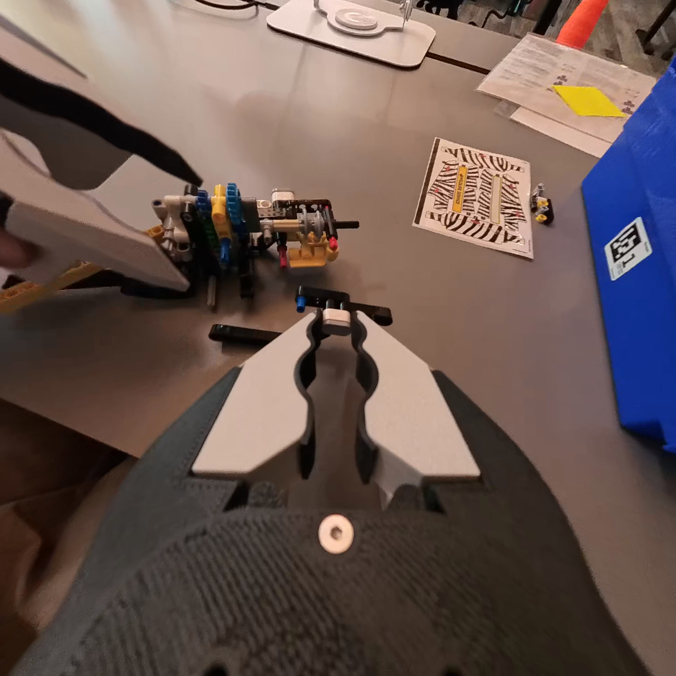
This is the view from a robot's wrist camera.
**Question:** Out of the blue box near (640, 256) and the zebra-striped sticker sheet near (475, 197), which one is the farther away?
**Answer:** the zebra-striped sticker sheet

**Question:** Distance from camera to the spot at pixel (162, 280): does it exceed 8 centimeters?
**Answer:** yes

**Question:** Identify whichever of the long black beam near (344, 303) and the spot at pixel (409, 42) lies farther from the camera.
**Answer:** the spot at pixel (409, 42)

